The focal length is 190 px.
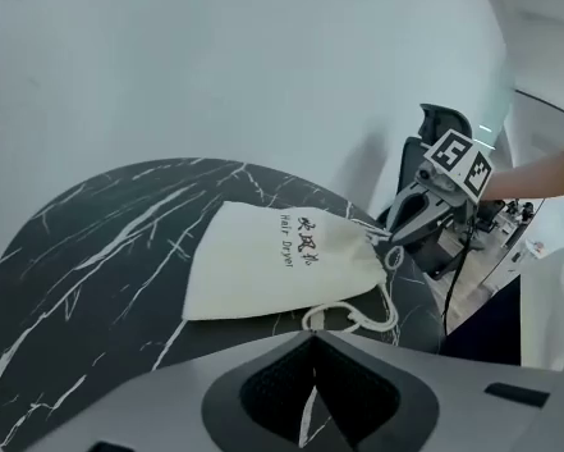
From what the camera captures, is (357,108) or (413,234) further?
(357,108)

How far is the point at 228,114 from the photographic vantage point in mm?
694

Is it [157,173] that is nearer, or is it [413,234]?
[413,234]

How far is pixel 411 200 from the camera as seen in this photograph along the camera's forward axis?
27.7 cm

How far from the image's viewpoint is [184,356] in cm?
15.7

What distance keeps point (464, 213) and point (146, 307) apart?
432 millimetres

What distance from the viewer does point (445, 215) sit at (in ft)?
0.735

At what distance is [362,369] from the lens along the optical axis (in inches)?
2.37

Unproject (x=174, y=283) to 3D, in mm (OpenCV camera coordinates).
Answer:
(-135, 70, 224)

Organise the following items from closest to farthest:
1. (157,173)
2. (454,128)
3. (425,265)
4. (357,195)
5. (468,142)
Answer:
(468,142), (157,173), (454,128), (425,265), (357,195)

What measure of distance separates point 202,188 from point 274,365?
17.26 inches

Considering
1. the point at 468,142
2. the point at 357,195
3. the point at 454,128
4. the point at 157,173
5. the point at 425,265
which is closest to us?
the point at 468,142

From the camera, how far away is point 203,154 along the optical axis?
0.742 m

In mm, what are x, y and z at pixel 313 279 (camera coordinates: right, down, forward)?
(42, 73, 251)

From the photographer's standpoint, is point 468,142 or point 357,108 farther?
point 357,108

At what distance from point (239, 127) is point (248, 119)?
0.047m

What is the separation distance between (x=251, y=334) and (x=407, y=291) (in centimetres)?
27.7

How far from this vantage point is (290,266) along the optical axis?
0.261 meters

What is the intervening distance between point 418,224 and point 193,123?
785 mm

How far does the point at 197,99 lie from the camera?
62.3 cm

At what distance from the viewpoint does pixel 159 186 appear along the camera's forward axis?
1.346ft

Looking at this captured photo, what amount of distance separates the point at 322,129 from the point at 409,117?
2.164 feet

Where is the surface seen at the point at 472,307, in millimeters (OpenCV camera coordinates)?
(1865, 817, 1259)
